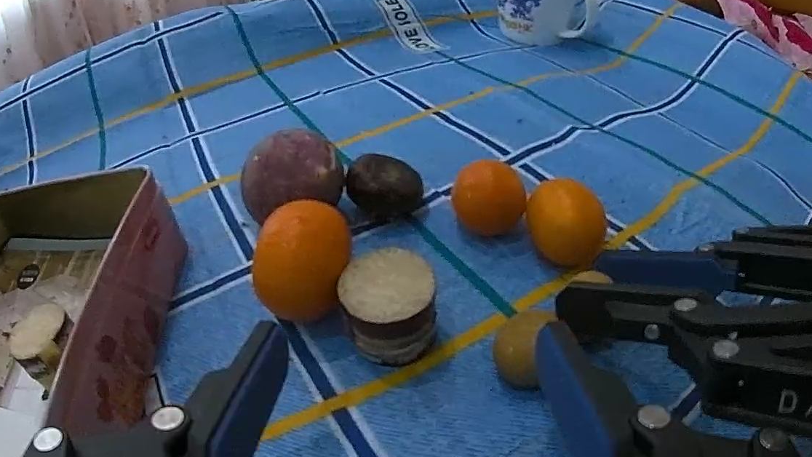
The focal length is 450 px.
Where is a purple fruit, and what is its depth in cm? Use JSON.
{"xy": [291, 165], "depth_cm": 18.7}
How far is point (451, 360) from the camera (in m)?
0.156
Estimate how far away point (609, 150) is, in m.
0.248
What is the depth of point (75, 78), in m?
0.316
